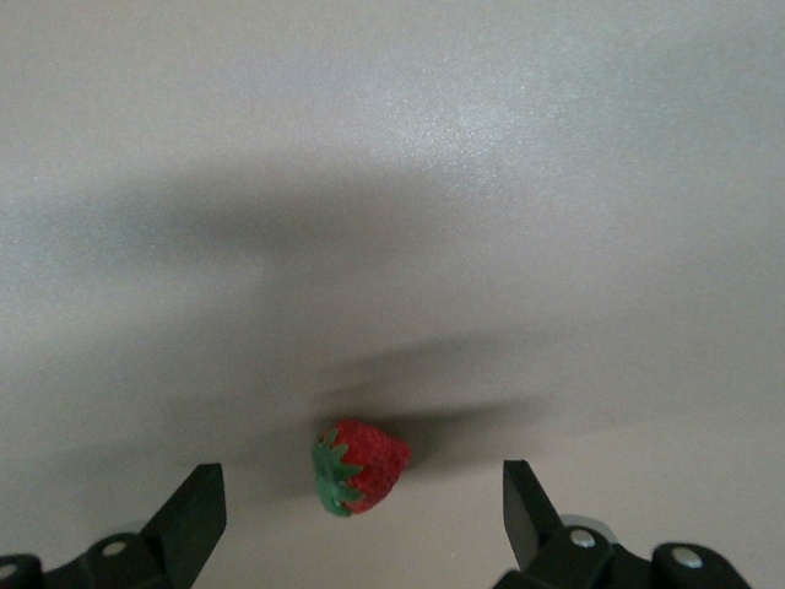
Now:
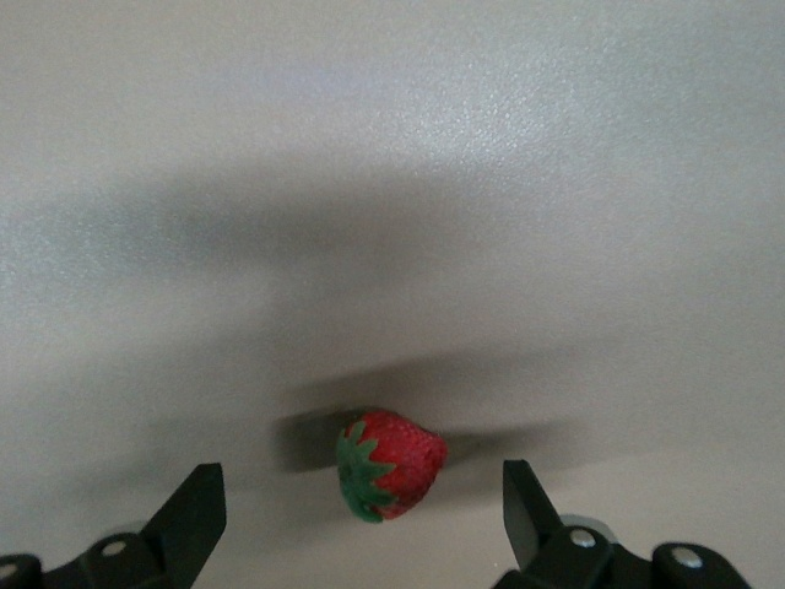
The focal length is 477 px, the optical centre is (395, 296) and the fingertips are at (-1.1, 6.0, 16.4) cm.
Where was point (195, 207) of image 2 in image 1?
[194, 203]
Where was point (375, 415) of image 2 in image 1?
[347, 423]
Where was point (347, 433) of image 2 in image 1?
[322, 439]
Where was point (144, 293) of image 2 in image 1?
[145, 280]
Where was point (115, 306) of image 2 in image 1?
[116, 294]
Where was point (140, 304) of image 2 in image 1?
[139, 295]
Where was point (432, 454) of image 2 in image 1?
[395, 457]
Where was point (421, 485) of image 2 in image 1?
[385, 484]
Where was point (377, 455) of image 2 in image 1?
[347, 458]
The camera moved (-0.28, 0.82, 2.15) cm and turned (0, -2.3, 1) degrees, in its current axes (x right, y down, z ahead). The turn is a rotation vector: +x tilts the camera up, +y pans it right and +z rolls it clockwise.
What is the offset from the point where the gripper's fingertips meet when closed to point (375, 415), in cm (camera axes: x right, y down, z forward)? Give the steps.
Match in image 1: (347, 423)
Lens distortion: small
With the camera's turn undone = (347, 423) rotated by (0, 2.3, -1) degrees = (368, 423)
Disparity in y = 423 − 415 = 8 px, too small to triangulate
Depth by eye ≈ 15.3 cm
Right of the camera = (x − centre x) × depth ÷ focal length = (375 − 395) × 15.3 ÷ 477 = -0.6 cm
Down from the camera = (y − centre y) × depth ÷ focal length = (415 − 296) × 15.3 ÷ 477 = 3.8 cm
Offset = (right, down, depth) − fingertips = (-0.6, 3.8, 15.3) − (-1.1, 6.0, 16.4) = (0.5, -2.2, -1.1) cm
Would the fingertips close on that exact spot? no
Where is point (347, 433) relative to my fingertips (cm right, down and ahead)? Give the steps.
Match in image 1: (322, 439)
Lens distortion: small
With the camera's turn undone = (322, 439) rotated by (0, 2.3, -1) degrees = (344, 439)
Disparity in y = 439 − 433 = 6 px, too small to triangulate
Depth by eye ≈ 14.8 cm
Right of the camera = (x − centre x) × depth ÷ focal length = (347 − 395) × 14.8 ÷ 477 = -1.5 cm
Down from the camera = (y − centre y) × depth ÷ focal length = (433 − 296) × 14.8 ÷ 477 = 4.3 cm
Offset = (right, down, depth) − fingertips = (-1.5, 4.3, 14.8) − (-1.1, 6.0, 16.4) = (-0.4, -1.7, -1.6) cm
Would the fingertips close on that exact spot? no
